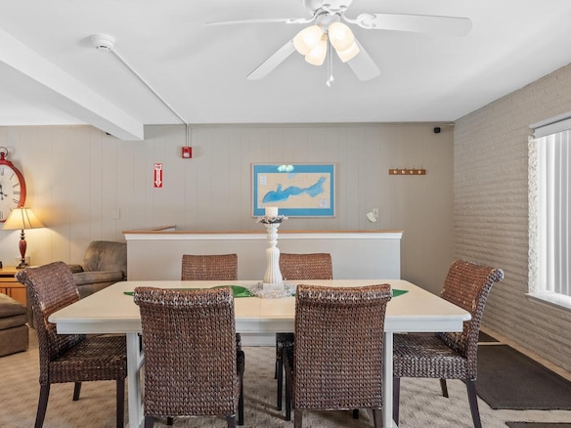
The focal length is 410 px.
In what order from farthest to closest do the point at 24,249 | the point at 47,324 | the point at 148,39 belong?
the point at 24,249
the point at 148,39
the point at 47,324

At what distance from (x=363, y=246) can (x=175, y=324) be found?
8.50 ft

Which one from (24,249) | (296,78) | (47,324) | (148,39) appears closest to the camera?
(47,324)

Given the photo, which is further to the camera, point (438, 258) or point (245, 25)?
point (438, 258)

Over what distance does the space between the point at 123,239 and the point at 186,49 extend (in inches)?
124

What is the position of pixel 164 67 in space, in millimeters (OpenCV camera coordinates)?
(-915, -1107, 3088)

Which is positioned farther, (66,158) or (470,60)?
(66,158)

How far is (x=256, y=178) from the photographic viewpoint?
5.15 m

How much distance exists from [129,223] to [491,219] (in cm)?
418

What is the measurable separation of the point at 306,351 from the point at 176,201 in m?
3.72

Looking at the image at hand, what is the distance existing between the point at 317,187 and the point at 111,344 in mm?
3310

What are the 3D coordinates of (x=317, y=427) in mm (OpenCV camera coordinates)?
(180, 1217, 2342)

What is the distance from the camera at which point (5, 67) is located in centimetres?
255

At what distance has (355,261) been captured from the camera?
4027 mm

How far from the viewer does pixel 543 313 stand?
3434 millimetres

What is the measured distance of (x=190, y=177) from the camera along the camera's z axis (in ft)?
17.0

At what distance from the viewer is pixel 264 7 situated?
2.22 meters

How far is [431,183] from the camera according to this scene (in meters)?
5.15

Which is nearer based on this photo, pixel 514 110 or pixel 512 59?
pixel 512 59

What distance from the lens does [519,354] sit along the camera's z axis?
139 inches

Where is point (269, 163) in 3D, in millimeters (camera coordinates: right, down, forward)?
(-204, -633, 5153)

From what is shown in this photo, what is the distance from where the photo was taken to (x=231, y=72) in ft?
10.6

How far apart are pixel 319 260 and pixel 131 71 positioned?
206 centimetres
